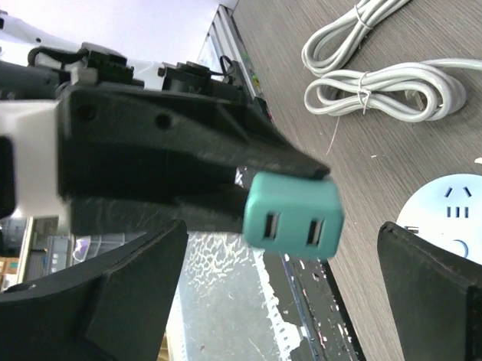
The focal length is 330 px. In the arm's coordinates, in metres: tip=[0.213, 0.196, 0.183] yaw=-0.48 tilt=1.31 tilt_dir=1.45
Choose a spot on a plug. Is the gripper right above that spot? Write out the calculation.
Plug: pixel (293, 217)
Spot straight below the gripper: (279, 227)
Error right in the picture ≈ 0.020 m
Error up in the picture ≈ 0.001 m
Picture right, in the arm's axes = (cos(yaw), sin(yaw)) = (cos(-0.48), sin(-0.48)) = (0.887, -0.462)
Picture up, in the arm's axes = (-sin(yaw), cos(yaw)) = (0.462, 0.887)
Move = error right · picture right + error up · picture up = 0.020 · (0.887, -0.462) + 0.001 · (0.462, 0.887) = (0.018, -0.008) m
Goal = tip + move = (0.213, 0.196) + (0.018, -0.008) = (0.231, 0.188) m
Distance to move = √(0.018² + (-0.008)²) = 0.01970 m
Lined up (within 0.02 m)? 0.01970 < 0.02, so yes
